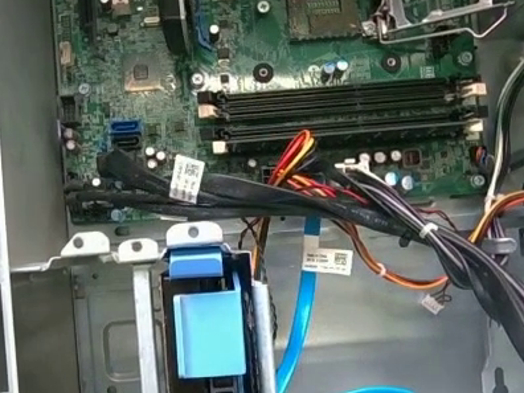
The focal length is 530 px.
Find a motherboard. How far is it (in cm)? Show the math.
Position in the image: (213, 27)
Endpoints: (57, 53), (474, 53)
Size in the image = 474 − 57 = 417 px
Real size ≈ 24.2 cm
Distance from the camera = focal length × real size / size in the image = 530 × 24.2 / 417 = 30.8 cm
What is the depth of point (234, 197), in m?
0.232
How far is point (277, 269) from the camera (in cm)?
31.9
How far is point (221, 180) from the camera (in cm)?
23.0
